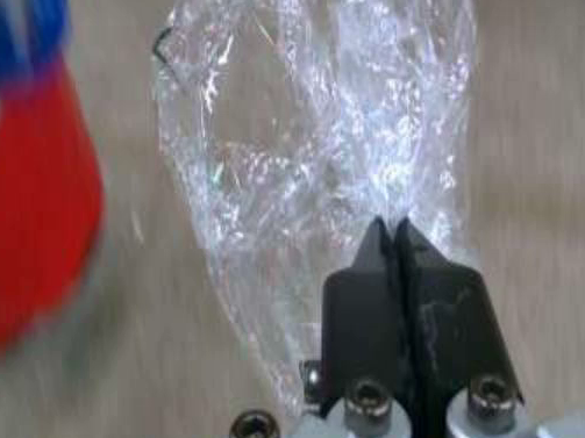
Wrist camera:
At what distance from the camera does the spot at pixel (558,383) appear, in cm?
The spot at pixel (558,383) sits 44.1 centimeters from the camera.
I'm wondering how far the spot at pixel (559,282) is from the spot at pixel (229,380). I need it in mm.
The real-world distance between the spot at pixel (229,380) and the spot at pixel (559,282) is approximately 305 millimeters.
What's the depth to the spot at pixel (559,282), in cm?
From the lens, the spot at pixel (559,282) is about 50.1 centimeters away.
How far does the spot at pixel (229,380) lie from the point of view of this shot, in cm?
The spot at pixel (229,380) lies at roughly 47.4 centimeters from the camera.
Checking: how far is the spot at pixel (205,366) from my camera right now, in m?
The estimated depth of the spot at pixel (205,366) from the camera is 0.485 meters.
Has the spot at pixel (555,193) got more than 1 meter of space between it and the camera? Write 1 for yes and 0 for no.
0
